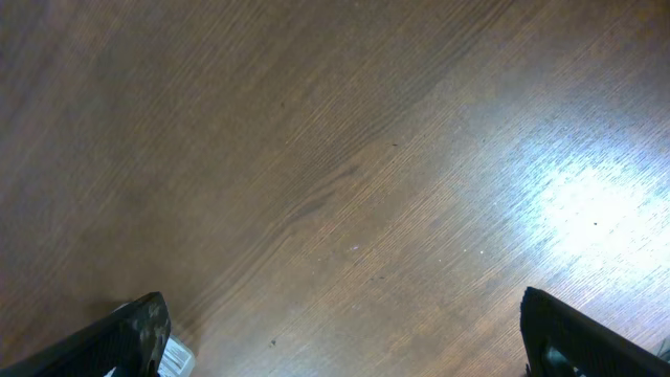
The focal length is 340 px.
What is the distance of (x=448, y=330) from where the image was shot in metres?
0.385

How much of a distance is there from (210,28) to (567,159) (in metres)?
0.379

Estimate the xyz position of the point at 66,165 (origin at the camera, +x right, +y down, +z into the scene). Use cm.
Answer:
(-29.5, -2.4, 37.4)

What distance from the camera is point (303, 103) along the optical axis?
13.47 inches

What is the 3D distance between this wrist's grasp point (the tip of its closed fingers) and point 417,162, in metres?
0.273

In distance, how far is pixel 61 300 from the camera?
41.0cm

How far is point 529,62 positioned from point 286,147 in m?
0.249

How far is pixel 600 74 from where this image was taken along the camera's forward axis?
318 mm

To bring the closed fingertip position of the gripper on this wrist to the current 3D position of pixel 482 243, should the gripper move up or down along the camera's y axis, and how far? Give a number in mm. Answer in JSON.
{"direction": "down", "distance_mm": 25}

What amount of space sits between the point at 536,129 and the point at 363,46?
188mm

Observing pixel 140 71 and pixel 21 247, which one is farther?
pixel 21 247

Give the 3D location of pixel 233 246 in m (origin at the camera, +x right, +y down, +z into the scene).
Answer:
(-0.109, 0.066, 0.379)

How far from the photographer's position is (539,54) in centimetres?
31.8

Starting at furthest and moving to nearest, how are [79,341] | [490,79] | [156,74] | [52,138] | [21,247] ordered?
1. [21,247]
2. [52,138]
3. [156,74]
4. [490,79]
5. [79,341]

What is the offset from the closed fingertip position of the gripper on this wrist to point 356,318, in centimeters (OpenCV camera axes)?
(2.8, 11.6, 29.4)

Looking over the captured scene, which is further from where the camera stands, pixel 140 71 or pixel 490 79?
pixel 140 71

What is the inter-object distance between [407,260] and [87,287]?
38.0cm

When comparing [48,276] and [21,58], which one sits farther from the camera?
[48,276]

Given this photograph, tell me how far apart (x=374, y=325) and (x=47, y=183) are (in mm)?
404

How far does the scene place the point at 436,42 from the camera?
0.322 meters

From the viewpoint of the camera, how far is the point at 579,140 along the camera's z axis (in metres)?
0.332

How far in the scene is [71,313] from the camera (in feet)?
1.355

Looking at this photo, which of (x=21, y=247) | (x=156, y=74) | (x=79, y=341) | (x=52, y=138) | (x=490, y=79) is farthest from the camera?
(x=21, y=247)

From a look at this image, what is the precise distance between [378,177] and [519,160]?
14.3 cm

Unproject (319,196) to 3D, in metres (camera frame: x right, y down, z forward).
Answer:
(-0.013, 0.010, 0.361)

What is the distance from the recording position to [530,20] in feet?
1.025

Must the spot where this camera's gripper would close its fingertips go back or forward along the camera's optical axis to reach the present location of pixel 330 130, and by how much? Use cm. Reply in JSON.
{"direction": "forward", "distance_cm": 25.1}
